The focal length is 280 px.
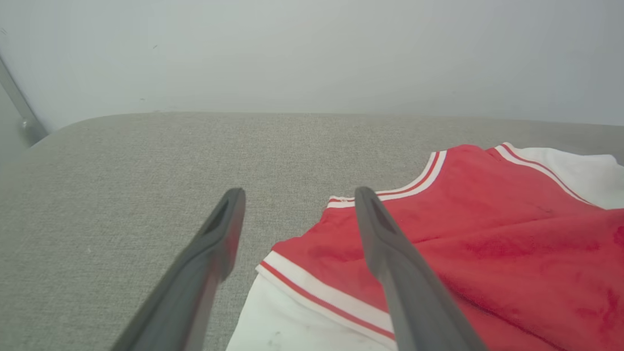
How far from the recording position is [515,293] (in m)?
0.17

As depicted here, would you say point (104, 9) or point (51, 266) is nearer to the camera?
point (51, 266)

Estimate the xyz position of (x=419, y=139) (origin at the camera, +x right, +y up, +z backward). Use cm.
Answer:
(13.7, 4.6, -35.3)

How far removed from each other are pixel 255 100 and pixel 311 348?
0.52m

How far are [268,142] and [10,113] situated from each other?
631 mm

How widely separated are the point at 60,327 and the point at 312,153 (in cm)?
25.2

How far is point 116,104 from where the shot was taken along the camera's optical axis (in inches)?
23.39

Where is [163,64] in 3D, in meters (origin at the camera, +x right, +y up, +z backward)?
(-0.296, 0.222, -0.545)

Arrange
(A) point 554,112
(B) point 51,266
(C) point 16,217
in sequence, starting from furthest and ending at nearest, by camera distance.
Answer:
(A) point 554,112 > (C) point 16,217 > (B) point 51,266

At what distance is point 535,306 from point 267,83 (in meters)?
0.54

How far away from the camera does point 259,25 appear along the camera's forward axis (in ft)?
1.66

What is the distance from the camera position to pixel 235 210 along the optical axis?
9.3 centimetres

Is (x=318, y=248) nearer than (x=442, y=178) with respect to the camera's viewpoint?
Yes

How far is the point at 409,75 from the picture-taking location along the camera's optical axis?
56.7 centimetres

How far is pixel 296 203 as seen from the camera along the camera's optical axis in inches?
9.86

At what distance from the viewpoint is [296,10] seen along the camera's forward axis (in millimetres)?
491

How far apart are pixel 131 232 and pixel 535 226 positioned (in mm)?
319

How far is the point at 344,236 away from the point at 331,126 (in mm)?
204

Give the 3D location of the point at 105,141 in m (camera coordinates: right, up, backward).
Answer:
(-0.259, 0.043, -0.340)

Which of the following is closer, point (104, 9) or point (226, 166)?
point (226, 166)

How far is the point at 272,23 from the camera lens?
0.50 m

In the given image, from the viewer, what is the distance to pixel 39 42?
509mm

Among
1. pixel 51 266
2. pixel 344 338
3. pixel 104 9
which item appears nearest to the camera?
pixel 344 338
